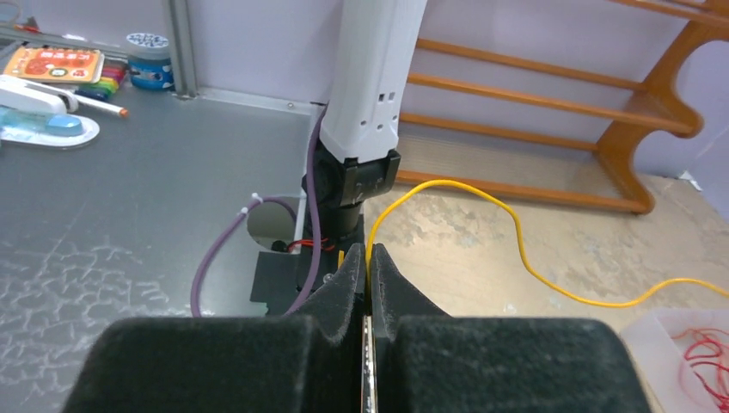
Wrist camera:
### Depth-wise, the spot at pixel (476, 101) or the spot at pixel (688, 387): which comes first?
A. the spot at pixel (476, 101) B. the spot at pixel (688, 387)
B. the spot at pixel (688, 387)

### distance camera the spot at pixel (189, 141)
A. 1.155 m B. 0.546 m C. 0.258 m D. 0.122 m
B. 0.546 m

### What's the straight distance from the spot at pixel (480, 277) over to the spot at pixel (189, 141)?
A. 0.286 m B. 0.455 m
B. 0.455 m

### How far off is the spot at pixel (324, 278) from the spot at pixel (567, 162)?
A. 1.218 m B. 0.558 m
B. 0.558 m

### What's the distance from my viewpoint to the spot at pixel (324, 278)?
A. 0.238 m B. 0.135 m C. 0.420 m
C. 0.420 m

